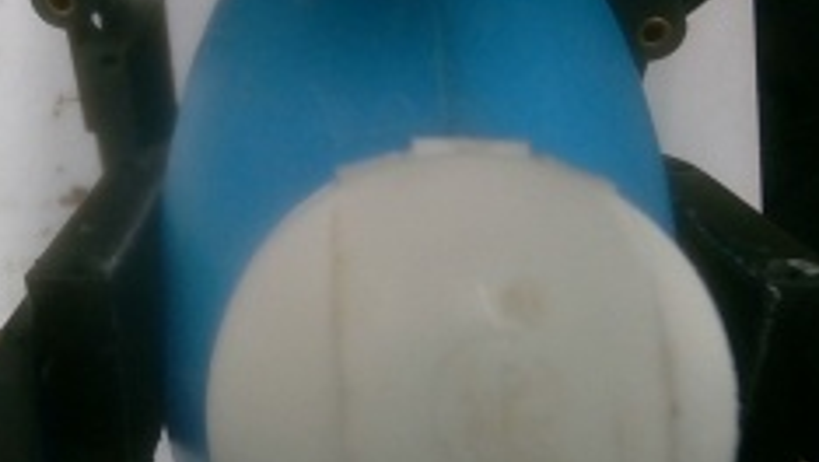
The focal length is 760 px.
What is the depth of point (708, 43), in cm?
25.9
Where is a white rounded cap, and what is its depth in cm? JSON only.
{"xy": [474, 376], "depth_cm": 5.5}
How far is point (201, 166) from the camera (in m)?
0.078
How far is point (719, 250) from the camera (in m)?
0.079
